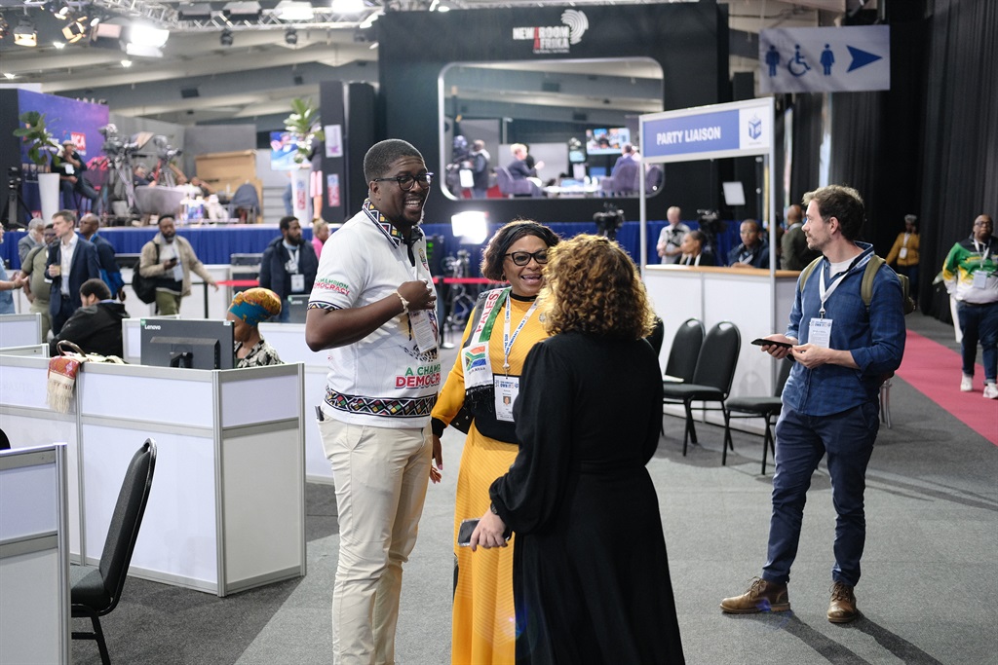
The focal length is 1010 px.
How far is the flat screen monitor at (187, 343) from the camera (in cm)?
405.5
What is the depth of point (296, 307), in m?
6.477
